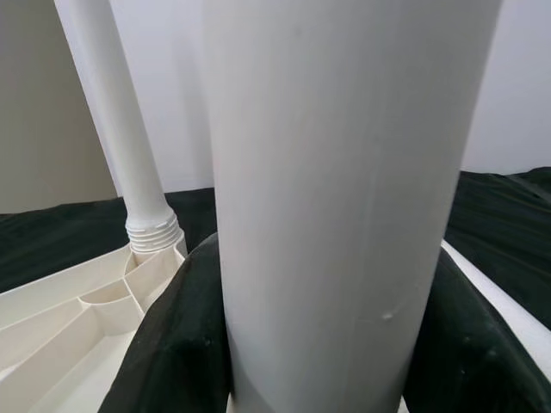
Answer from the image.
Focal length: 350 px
**Question:** How far into the scene is the point at [522, 290], counting from the camera, in cm?
**Answer:** 36.7 cm.

**Question:** How far into the scene is the point at [251, 376], counting from the camera, in cm?
**Answer:** 6.2 cm.

**Question:** How far into the scene is the point at [469, 293], counting from the camera, in cm?
**Answer:** 6.3 cm.

**Question:** How far into the scene is the point at [240, 324], counting from the camera, in cm?
**Answer:** 6.0 cm.

